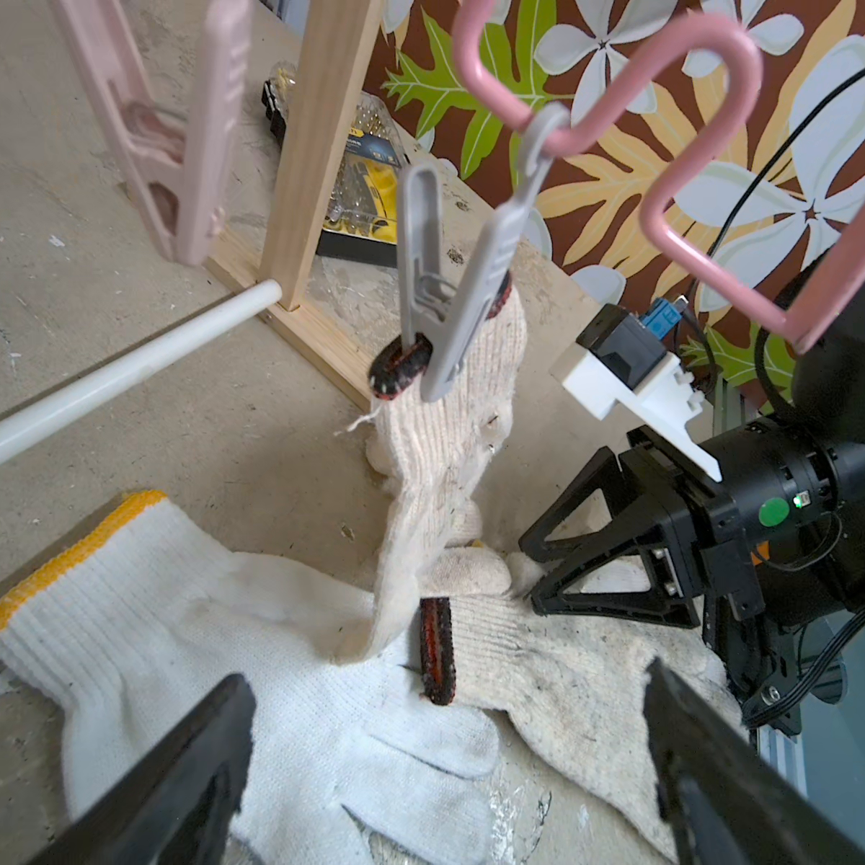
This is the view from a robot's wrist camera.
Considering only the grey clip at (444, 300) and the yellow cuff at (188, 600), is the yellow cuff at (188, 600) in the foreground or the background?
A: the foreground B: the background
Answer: B: the background
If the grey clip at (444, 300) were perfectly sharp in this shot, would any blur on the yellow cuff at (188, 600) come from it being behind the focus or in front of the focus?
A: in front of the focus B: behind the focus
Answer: B: behind the focus
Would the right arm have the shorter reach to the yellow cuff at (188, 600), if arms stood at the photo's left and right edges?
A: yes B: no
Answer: B: no
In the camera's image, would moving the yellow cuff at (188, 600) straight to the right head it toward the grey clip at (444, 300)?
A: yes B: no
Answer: A: yes
